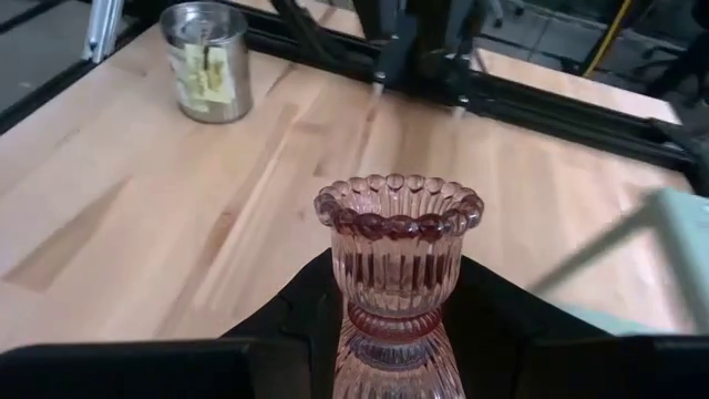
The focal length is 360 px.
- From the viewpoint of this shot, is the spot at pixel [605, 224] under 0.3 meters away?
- No.
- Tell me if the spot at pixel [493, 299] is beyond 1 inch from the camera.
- Yes.
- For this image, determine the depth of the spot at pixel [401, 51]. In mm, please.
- 466 millimeters, roughly.
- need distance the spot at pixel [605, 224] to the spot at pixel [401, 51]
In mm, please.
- Around 314 millimeters, point to point.
